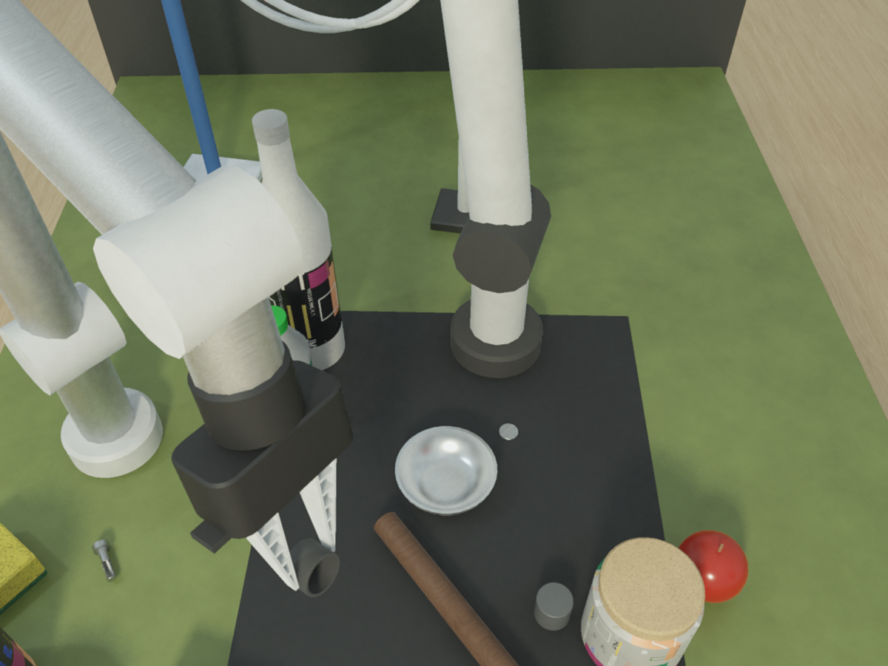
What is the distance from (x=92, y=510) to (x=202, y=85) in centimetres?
75.5

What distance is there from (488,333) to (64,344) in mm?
413

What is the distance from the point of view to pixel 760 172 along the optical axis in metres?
1.156

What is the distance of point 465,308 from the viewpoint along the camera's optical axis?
3.056 feet

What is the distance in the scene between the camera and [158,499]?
2.660ft

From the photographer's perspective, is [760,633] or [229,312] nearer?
[229,312]

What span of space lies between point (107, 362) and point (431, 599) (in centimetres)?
36.6

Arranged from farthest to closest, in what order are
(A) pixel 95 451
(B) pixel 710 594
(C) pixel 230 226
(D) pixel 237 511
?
1. (A) pixel 95 451
2. (B) pixel 710 594
3. (D) pixel 237 511
4. (C) pixel 230 226

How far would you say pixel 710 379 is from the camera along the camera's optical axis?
2.984 ft

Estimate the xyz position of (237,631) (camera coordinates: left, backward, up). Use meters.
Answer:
(0.180, -0.722, -0.260)

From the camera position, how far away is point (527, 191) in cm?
76.4

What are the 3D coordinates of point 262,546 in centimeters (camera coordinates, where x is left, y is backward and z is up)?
(11.6, -52.9, -13.6)

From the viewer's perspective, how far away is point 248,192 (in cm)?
41.4

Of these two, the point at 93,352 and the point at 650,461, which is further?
the point at 650,461

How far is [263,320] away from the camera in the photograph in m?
0.443

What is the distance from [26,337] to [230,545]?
26.0 centimetres

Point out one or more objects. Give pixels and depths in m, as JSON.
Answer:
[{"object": "bolt", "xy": [104, 558], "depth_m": 0.757}, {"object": "bottle", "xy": [311, 229], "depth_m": 0.781}]

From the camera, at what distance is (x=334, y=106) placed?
1.266m
